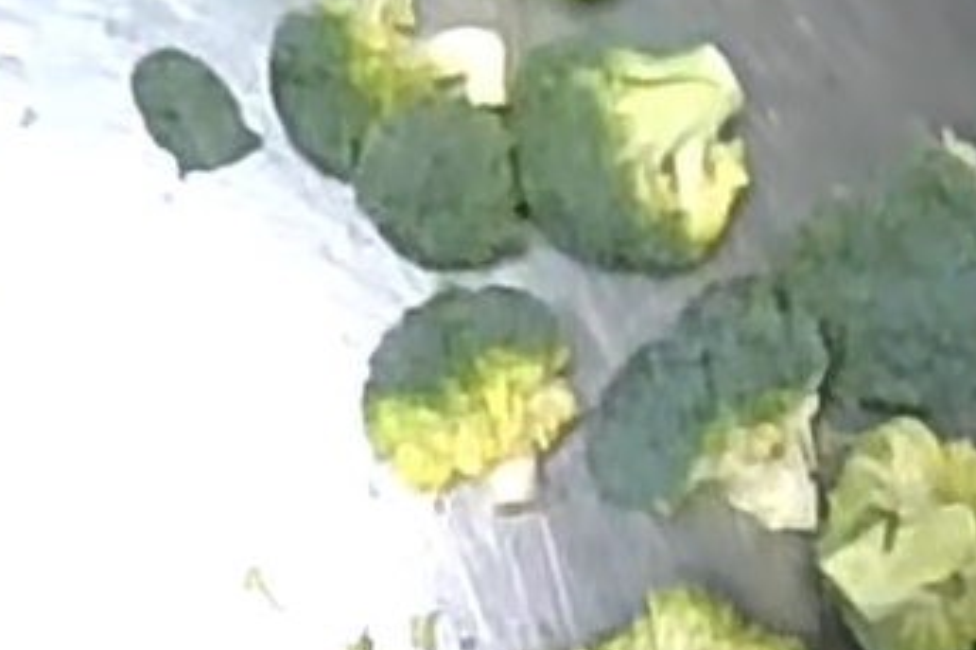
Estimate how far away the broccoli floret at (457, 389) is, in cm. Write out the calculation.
Edge pixels: (361, 399), (578, 398)
Real size ≈ 4.9 cm
Size in pixels = √((578 - 361)² + (399 - 398)²) = 217 px
Focal length ≈ 2130 px
Depth = focal length × real size / size in pixels = 2130 × 4.9 / 217 = 48.1 cm
